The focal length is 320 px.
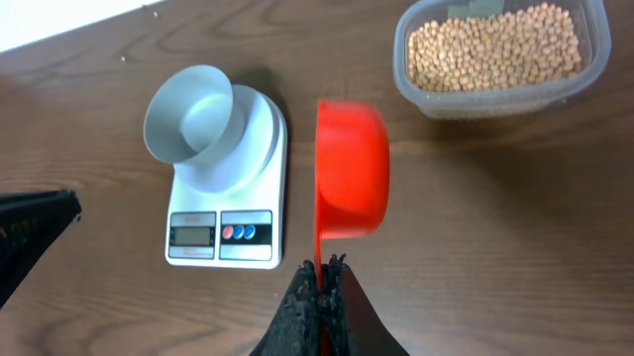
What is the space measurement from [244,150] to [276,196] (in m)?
0.066

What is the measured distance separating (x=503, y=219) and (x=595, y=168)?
0.290 feet

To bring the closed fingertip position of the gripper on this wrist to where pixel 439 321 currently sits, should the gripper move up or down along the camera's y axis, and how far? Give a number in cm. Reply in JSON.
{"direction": "down", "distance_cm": 9.6}

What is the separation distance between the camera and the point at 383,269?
315 millimetres

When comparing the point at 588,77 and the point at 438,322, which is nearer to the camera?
the point at 588,77

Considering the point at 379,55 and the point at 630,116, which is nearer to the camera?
the point at 630,116

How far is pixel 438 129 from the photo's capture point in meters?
0.338

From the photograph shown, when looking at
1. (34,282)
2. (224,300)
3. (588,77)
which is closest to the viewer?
(588,77)

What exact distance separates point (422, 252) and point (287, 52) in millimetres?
310

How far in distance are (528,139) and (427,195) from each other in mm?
108

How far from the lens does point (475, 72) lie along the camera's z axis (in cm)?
28.7

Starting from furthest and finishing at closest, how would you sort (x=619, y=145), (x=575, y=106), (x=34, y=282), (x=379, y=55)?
(x=34, y=282), (x=379, y=55), (x=575, y=106), (x=619, y=145)

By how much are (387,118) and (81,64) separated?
23.71 inches

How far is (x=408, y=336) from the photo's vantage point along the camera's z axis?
290mm

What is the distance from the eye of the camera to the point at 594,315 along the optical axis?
251 millimetres

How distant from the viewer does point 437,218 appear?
31.2 cm

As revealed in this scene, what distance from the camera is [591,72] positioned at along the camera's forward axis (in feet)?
0.795

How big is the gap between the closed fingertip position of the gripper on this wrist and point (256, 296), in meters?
0.281

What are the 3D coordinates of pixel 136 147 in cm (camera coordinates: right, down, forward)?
(-27.1, -4.3, 48.7)

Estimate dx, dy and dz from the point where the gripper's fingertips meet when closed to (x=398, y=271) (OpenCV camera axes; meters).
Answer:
(0.082, 0.057, 0.215)

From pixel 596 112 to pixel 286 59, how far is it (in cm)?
34.5

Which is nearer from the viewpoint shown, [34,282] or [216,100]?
[216,100]

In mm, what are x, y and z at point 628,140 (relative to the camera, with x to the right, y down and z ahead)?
(275, -31, 278)

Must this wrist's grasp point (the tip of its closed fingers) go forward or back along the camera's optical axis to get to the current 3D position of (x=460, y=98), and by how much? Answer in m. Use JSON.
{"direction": "forward", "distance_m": 0.170}

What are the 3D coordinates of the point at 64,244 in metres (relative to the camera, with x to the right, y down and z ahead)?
(-0.374, 0.103, 0.477)

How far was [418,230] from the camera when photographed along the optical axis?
12.38 inches

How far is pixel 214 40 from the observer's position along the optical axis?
49.9 cm
